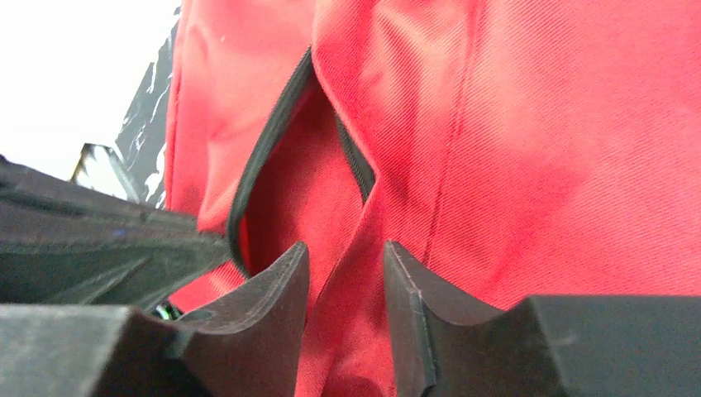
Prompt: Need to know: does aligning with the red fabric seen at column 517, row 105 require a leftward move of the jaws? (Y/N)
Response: N.

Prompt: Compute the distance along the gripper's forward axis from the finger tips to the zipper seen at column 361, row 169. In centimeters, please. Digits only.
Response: 3.2

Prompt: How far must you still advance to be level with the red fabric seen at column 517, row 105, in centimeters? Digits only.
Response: 3.6

